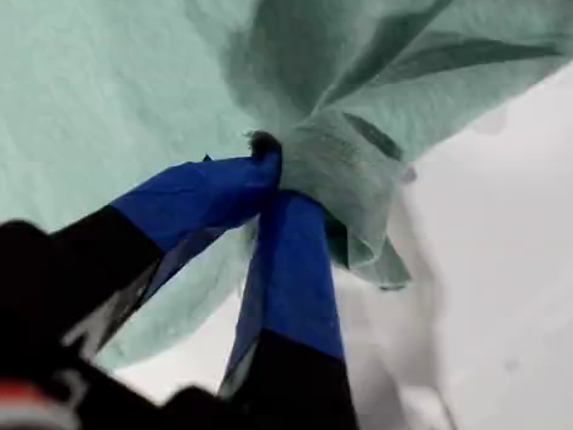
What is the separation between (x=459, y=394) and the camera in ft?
0.999

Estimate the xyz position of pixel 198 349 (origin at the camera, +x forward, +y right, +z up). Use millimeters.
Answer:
(364, -54, -82)

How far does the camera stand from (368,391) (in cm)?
32.2

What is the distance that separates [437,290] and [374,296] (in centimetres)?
3.1

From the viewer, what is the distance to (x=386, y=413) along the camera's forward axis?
32.3cm

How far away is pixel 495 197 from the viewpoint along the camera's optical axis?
257mm

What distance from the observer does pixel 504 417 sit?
0.988 ft

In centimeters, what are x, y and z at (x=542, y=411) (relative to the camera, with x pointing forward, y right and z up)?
(29.4, 12.2, -9.4)

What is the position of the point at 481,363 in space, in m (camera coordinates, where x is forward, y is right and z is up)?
(0.293, 0.094, -0.072)

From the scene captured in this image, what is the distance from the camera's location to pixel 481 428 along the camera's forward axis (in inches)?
12.12

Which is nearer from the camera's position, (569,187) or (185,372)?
(569,187)

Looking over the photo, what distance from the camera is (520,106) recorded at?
23.9 centimetres

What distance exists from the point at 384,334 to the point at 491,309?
0.054m

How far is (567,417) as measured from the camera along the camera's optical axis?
291 mm

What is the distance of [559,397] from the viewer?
0.944 ft

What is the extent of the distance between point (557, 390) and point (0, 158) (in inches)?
12.34

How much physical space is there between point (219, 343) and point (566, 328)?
187 millimetres

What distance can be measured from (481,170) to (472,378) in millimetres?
109

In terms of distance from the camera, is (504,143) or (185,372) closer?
(504,143)
